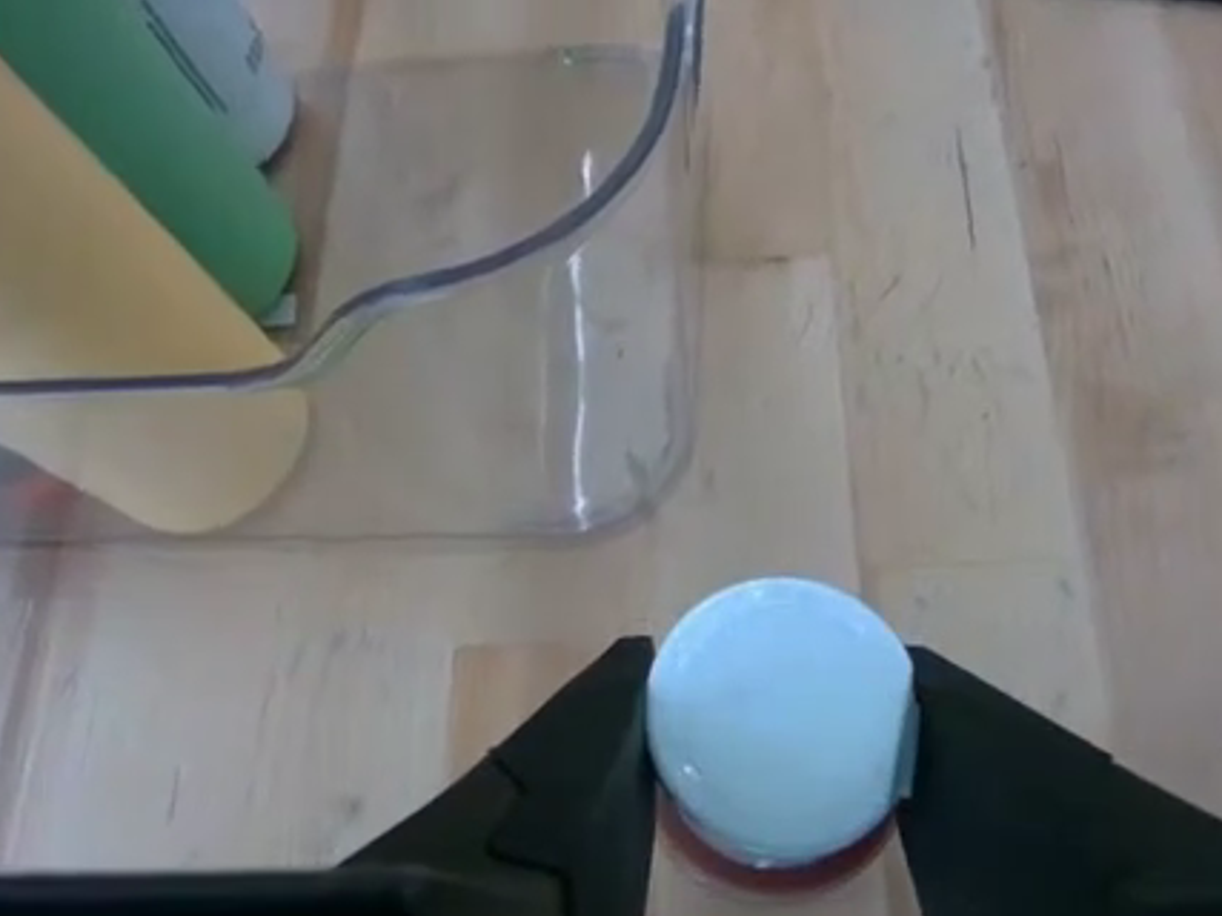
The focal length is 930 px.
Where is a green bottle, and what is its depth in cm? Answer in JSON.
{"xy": [70, 41], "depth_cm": 16.5}
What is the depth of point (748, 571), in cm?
20.0
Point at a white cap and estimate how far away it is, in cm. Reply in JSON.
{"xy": [782, 668], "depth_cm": 9.0}
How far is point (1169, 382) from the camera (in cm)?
20.4
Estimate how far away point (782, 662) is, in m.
0.090
